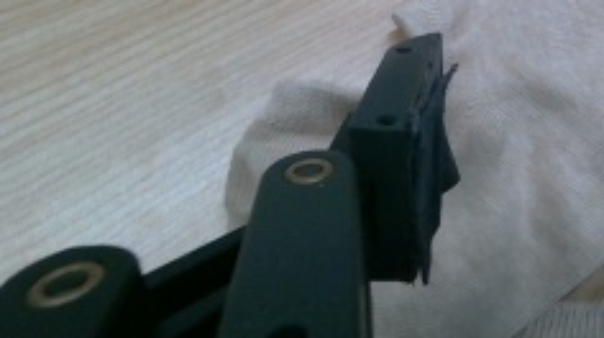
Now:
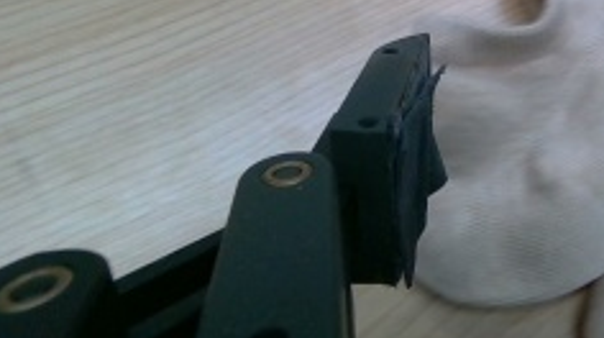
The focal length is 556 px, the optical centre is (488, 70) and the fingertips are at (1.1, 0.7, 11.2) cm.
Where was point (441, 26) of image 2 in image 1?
[301, 92]
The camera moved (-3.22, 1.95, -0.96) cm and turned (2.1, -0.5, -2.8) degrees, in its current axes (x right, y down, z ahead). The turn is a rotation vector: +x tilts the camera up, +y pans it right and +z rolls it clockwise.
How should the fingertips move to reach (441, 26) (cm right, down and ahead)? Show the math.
In image 1: (301, 92)
Lens distortion: small
Without the rotation = (301, 92) rotated by (-2.1, 0.5, 2.8) degrees = (305, 103)
Shift in x = 305 - 441 = -136 px
Pixels from centre = 305 - 488 = -183 px
Depth = (focal length * move right - pixels from centre * move ahead) / shift = (556 * (-3.22) - (-183) * (-0.96)) / (-136) = (-1790.32 - 175.68) / (-136) = -1966 / (-136) = 14.5 cm
Right of the camera = (x - centre x) * depth / focal length = (441 - 488) * 14.5 / 556 = -1.2 cm
Down from the camera = (y - centre y) * depth / focal length = (26 - 70) * 14.5 / 556 = -1.1 cm
From the fingertips = (right, down, depth) - fingertips = (-1.2, -1.1, 14.5) - (1.1, 0.7, 11.2) = (-2.3, -1.8, 3.3) cm
Between the fingers? no
